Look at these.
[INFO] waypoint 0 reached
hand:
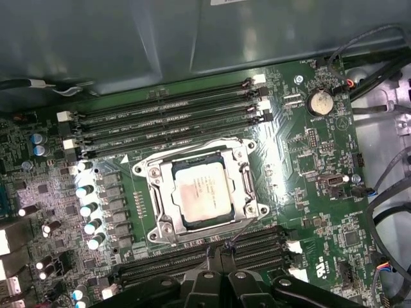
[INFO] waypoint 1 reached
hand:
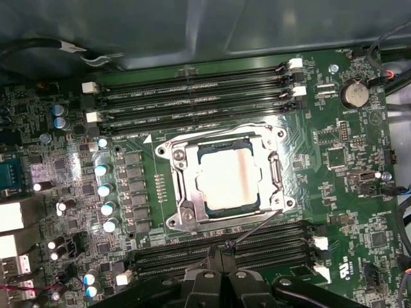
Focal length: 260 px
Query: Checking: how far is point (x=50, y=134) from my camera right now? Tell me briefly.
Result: 7.4 in.
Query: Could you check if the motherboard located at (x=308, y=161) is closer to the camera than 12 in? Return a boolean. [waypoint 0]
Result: True
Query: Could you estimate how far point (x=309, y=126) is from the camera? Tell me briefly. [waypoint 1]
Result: It's roughly 8.2 in from the lens.
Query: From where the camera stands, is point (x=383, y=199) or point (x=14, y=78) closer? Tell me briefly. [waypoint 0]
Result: That's point (x=14, y=78).
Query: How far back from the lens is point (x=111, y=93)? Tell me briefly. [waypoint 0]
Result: Estimated at 8.0 in.
